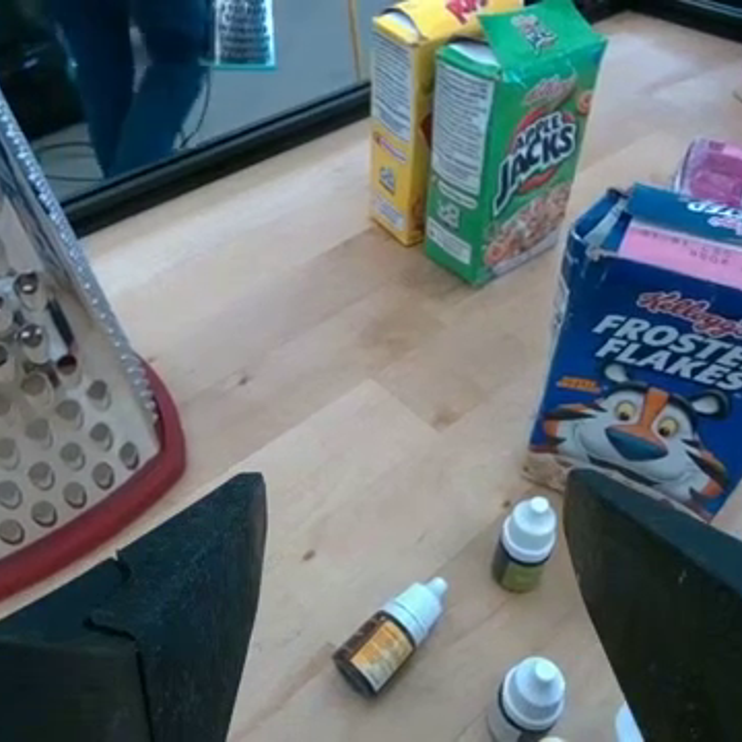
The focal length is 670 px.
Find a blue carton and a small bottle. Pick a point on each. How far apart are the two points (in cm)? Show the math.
Blue carton: at (707, 316), depth ≈ 19.2 cm
Small bottle: at (388, 637), depth ≈ 22.3 cm
Gap across the image ≈ 13.8 cm
Depth gap = 22.3 - 19.2 = 3.1 cm
Total distance = sqrt(gap across the image^2 + depth gap^2) = sqrt(13.8^2 + 3.1^2) = 14.1 cm
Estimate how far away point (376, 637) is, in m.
0.223
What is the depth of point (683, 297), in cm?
19.2
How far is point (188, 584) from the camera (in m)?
0.070
